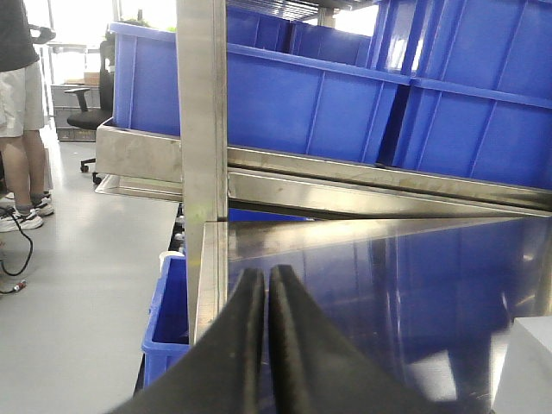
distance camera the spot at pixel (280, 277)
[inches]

4

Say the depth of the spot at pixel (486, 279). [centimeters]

49

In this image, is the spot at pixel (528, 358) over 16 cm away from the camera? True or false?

true

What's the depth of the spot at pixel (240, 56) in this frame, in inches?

26

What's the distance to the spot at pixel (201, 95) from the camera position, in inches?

23

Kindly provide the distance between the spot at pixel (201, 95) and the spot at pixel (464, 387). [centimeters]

44

